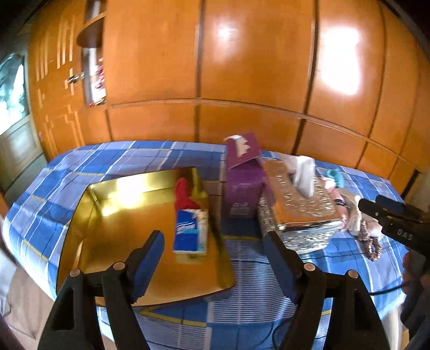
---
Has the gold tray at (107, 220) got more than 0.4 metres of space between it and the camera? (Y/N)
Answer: N
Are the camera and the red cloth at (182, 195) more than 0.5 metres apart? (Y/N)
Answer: N
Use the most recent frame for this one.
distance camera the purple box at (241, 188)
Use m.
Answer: Seen from the camera, the purple box at (241, 188) lies at a depth of 0.273 metres.
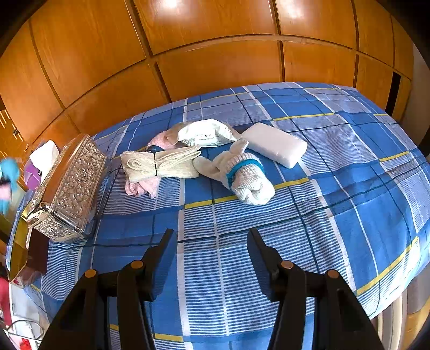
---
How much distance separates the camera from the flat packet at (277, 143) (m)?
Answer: Judging by eye, the flat packet at (277, 143) is 0.221 metres from the camera.
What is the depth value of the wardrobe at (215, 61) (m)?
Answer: The estimated depth of the wardrobe at (215, 61) from the camera is 0.384 metres.
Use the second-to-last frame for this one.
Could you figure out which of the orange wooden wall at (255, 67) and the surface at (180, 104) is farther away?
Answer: Measured from the camera, the farther of the orange wooden wall at (255, 67) and the surface at (180, 104) is the surface at (180, 104).
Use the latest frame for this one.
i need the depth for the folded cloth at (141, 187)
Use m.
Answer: The folded cloth at (141, 187) has a depth from the camera of 0.211 metres.
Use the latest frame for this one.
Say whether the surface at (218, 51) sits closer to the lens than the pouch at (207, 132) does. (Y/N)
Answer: N
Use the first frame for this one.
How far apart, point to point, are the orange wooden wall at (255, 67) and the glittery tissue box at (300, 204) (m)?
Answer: The distance of the orange wooden wall at (255, 67) from the glittery tissue box at (300, 204) is about 0.456 metres.
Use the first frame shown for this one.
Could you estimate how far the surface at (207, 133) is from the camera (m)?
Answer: The depth of the surface at (207, 133) is 0.583 metres.
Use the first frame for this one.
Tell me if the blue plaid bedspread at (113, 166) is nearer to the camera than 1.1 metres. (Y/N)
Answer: Y
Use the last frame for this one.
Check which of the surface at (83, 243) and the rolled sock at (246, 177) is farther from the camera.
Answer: Checking the surface at (83, 243) against the rolled sock at (246, 177), the farther from the camera turns out to be the surface at (83, 243).
